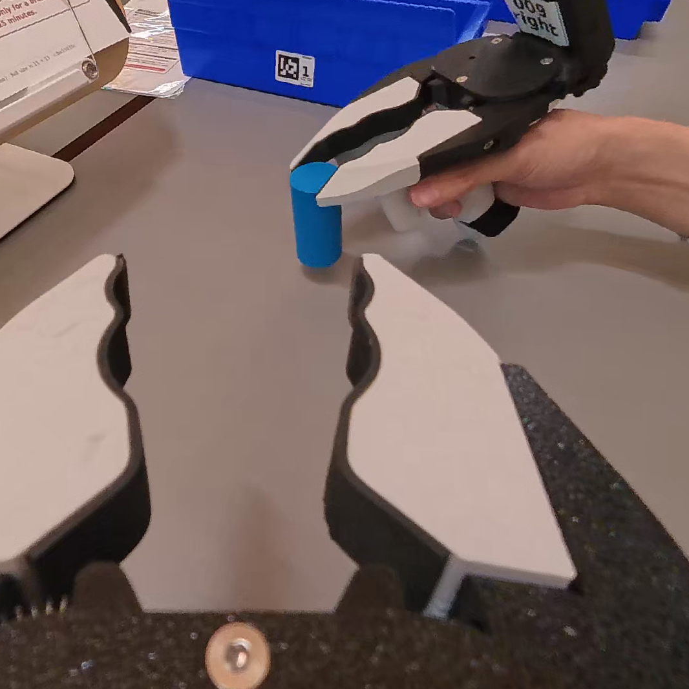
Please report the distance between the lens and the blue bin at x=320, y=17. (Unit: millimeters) 439 mm
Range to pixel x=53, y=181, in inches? 15.0 in
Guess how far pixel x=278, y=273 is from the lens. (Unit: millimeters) 352 mm
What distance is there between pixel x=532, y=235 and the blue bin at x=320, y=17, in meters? 0.259 m
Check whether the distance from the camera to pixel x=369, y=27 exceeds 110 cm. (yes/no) no
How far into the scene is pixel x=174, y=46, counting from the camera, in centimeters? 56.9 cm
